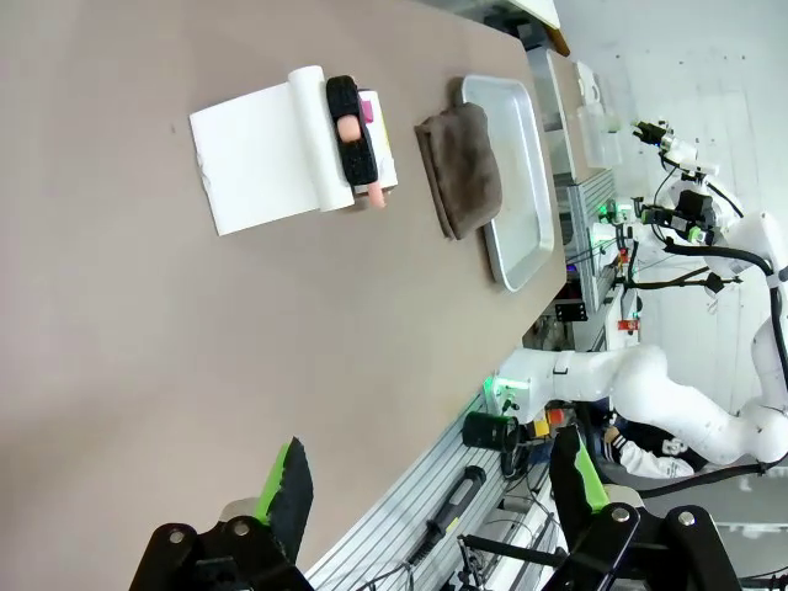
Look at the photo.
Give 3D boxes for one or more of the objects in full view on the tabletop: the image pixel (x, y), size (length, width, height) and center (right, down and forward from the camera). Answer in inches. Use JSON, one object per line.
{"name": "white notebook", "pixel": [269, 154], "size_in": [4.1, 2.3, 3.7], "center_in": [-3.9, -4.2, 12.4]}

